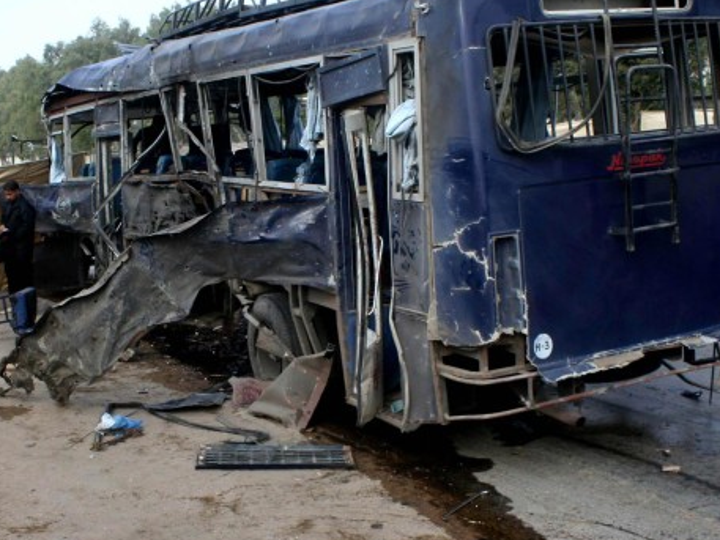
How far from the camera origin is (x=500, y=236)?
5.32 meters

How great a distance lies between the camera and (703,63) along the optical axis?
20.2 feet

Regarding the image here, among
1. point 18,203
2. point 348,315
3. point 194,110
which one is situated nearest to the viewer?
point 348,315

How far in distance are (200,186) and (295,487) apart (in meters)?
3.67

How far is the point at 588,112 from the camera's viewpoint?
5.68 metres

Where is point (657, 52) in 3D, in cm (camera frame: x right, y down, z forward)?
(174, -127, 586)

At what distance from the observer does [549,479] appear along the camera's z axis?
589 cm

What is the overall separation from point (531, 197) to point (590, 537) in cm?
185

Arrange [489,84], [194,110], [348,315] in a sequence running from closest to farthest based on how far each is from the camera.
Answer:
[489,84] < [348,315] < [194,110]

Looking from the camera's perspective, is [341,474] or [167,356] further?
[167,356]

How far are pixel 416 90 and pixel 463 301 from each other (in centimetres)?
121

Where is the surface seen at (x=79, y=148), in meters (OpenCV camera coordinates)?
(-4.69, -2.03, 15.85)

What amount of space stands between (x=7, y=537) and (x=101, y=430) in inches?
66.7

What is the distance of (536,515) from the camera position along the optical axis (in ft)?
17.5

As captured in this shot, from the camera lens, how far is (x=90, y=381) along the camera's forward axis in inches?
294

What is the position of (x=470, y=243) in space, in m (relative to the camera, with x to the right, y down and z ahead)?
(0.60, -0.14, 5.32)

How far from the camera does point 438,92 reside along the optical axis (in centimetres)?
539

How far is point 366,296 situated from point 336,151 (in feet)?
3.17

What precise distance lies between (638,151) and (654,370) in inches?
64.1

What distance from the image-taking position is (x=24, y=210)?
1058 centimetres

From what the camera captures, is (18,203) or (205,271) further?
(18,203)

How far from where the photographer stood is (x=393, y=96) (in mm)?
5750

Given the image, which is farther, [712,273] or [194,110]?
[194,110]
